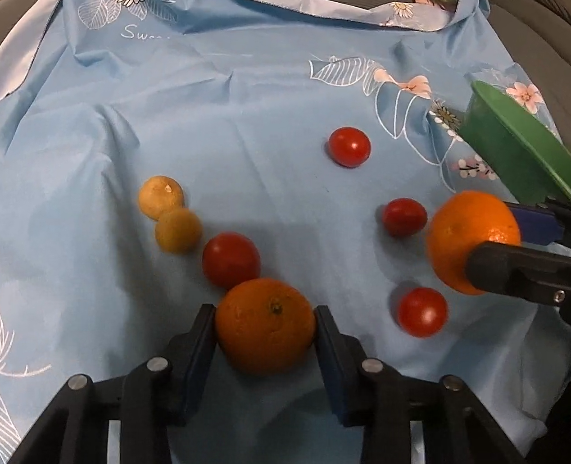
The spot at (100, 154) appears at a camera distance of 13 centimeters.
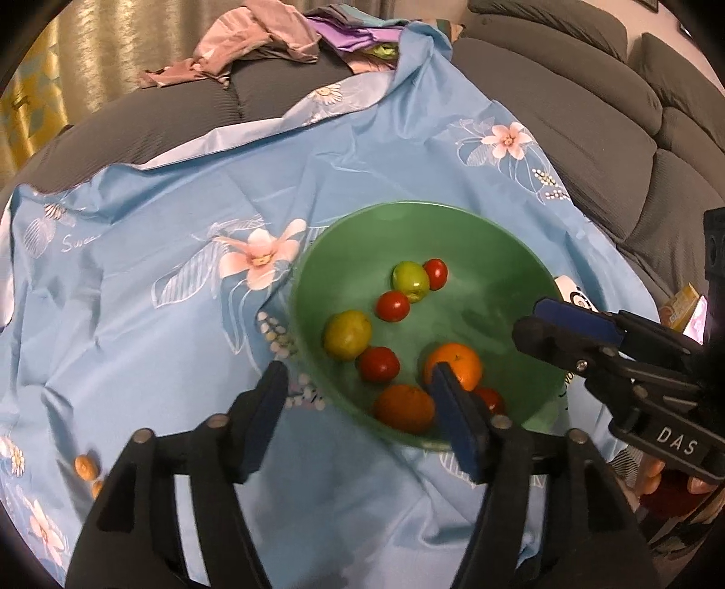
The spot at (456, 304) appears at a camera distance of 26 centimeters.
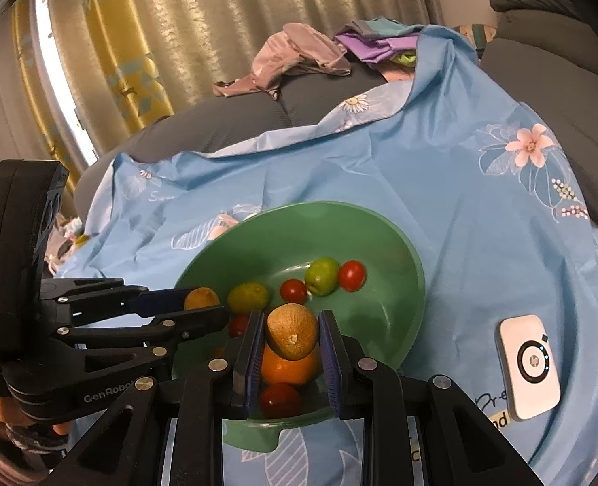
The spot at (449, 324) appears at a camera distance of 19 centimeters.
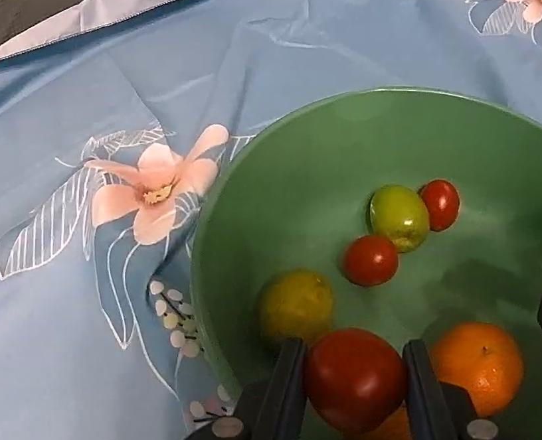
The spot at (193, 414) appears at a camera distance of 16 centimeters.
